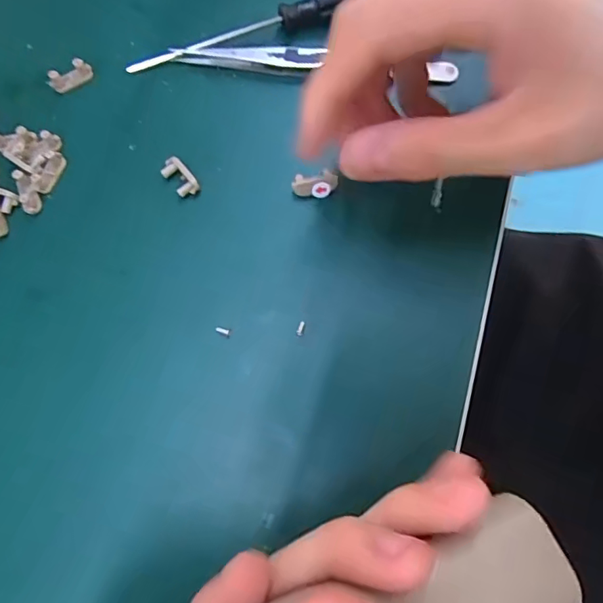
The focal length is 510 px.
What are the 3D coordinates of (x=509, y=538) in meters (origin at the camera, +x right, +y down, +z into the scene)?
(0.056, 0.064, 0.138)

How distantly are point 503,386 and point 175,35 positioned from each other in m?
0.285

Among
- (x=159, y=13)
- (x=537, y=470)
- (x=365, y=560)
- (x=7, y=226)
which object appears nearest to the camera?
(x=365, y=560)

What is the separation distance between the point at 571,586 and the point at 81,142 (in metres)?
0.244

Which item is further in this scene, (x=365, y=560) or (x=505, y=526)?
(x=505, y=526)

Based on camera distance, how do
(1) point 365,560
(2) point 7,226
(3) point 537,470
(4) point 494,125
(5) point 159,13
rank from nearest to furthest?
(1) point 365,560, (4) point 494,125, (2) point 7,226, (5) point 159,13, (3) point 537,470

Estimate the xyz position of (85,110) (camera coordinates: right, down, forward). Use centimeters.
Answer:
(-10.0, -8.8, 23.5)

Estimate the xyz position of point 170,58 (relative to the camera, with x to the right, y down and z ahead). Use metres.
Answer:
(-0.061, -0.114, 0.240)

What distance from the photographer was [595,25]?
0.154 m

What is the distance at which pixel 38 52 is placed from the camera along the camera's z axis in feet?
0.803

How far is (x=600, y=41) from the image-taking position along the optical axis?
15.5 cm

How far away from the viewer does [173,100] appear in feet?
0.785

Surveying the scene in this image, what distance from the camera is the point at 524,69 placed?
154 mm

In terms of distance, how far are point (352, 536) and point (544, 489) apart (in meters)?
0.241

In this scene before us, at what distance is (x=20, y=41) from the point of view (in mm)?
247

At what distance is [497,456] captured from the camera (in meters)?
0.327

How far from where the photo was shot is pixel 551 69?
153 millimetres

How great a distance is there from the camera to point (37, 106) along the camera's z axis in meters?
0.236

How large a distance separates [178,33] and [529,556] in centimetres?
25.6

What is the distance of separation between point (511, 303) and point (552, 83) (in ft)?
0.691

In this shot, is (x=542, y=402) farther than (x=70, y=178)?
Yes

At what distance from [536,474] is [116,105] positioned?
317 millimetres
